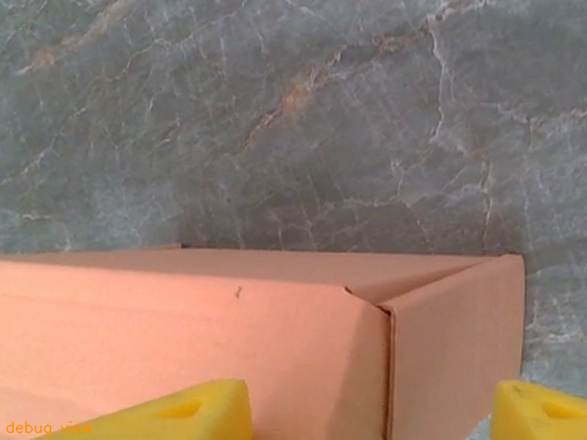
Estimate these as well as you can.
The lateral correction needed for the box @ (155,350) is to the left.
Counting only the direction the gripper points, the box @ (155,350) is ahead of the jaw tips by 0.023 meters.
